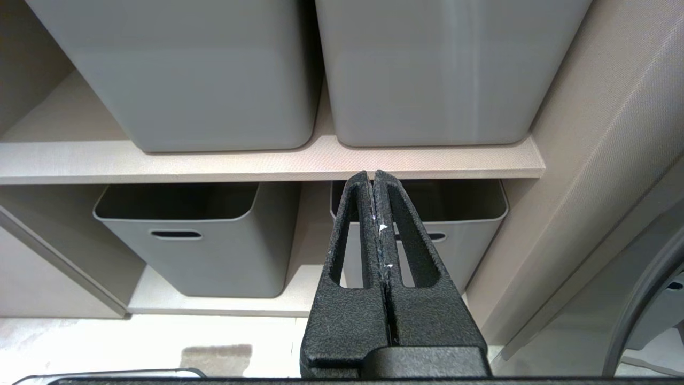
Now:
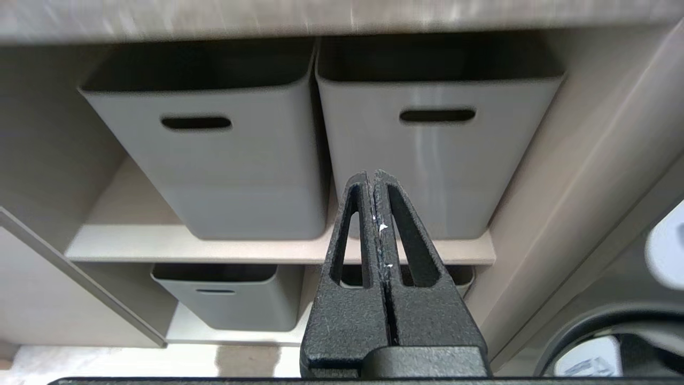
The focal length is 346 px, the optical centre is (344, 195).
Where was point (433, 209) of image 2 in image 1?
[461, 86]
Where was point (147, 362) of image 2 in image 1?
[106, 335]
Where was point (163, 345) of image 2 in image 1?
[126, 316]
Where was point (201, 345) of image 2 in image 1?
[170, 316]
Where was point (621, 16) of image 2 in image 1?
out of view
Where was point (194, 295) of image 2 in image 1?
[150, 241]
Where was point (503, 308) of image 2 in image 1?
[555, 239]
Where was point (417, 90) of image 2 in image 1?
out of view
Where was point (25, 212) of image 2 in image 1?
out of view
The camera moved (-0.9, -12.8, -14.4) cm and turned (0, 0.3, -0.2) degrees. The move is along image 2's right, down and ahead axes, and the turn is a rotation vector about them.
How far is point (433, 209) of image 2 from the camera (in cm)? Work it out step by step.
Match in image 1: (461, 86)
Lens distortion: small
With the camera's turn undone = (461, 86) rotated by (0, -0.3, 0.2) degrees = (459, 87)
Disparity in y = 87 - 209 = -122 px
Pixels from centre = 87 - 195 = -108 px
Depth = (focal length * move down - pixels from centre * move ahead) / disparity = (346 * (-12.8) - (-108) * (-14.4)) / (-122) = (-4428.8 - 1555.2) / (-122) = -5984 / (-122) = 49.0 cm
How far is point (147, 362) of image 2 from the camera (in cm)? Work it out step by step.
Match in image 1: (106, 335)
Lens distortion: small
With the camera's turn undone = (106, 335) rotated by (0, -0.3, 0.2) degrees = (103, 335)
Disparity in x = 103 - 147 = -44 px
Pixels from centre = 103 - 344 = -241 px
Depth = (focal length * move right - pixels from centre * move ahead) / disparity = (346 * (-0.9) - (-241) * (-14.4)) / (-44) = (-311.4 - 3470.4) / (-44) = -3781.8 / (-44) = 86.0 cm
